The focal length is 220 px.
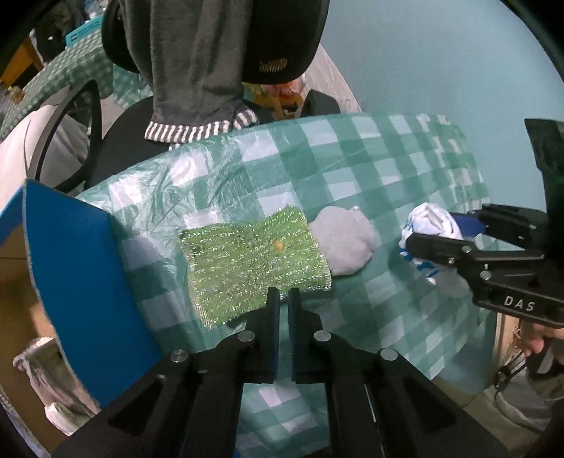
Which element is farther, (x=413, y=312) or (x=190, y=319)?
(x=413, y=312)

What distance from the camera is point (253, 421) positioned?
6.64 inches

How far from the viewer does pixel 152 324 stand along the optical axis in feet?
0.533

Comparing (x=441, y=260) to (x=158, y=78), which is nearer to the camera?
(x=441, y=260)

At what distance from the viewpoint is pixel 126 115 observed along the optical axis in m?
0.379

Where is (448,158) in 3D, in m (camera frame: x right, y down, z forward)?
(0.276, -0.132, 0.259)

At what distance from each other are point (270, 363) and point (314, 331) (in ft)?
0.081

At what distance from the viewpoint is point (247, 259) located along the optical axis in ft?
0.496

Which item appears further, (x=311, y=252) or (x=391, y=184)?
(x=391, y=184)

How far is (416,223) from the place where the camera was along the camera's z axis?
0.138m

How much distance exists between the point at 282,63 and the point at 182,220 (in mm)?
353

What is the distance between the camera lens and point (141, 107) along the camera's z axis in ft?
1.275

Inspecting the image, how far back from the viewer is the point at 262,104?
2.135ft

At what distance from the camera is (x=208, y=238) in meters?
0.155

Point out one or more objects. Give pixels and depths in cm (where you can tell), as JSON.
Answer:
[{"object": "glittery green scrub cloth", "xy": [246, 260], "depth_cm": 15.1}, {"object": "white plastic bag", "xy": [429, 218], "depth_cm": 13.1}, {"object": "open blue cardboard box", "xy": [81, 282]}, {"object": "checked tablecloth", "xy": [387, 158], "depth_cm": 22.9}]

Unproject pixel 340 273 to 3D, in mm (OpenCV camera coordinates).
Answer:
(48, 29, 169)

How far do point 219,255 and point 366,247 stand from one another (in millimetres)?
113

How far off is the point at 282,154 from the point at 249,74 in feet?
1.019
